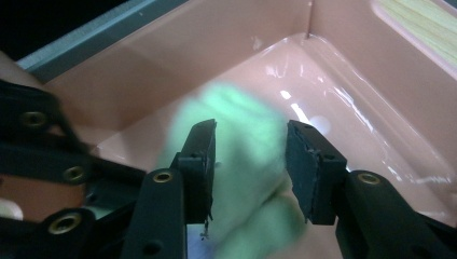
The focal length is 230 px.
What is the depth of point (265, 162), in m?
0.150
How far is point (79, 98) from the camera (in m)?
0.166
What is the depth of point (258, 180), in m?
0.147
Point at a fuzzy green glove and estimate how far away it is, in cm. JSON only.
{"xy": [255, 226], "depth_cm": 14.4}
